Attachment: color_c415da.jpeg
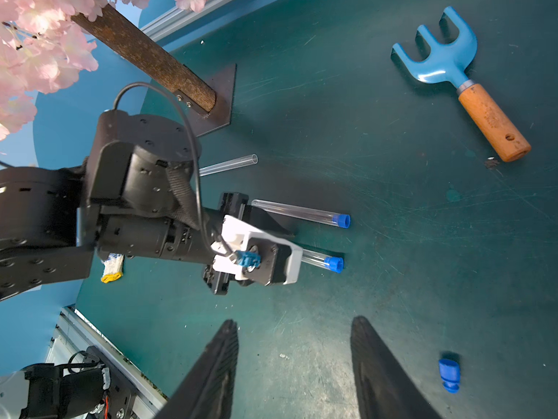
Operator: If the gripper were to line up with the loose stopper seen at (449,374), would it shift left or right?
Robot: The loose stopper seen at (449,374)? right.
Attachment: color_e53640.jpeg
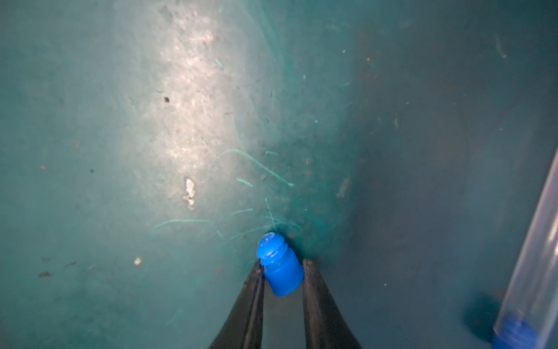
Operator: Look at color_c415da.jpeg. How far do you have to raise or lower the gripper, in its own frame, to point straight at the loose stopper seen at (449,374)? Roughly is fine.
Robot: Shift 5 inches down to line up.
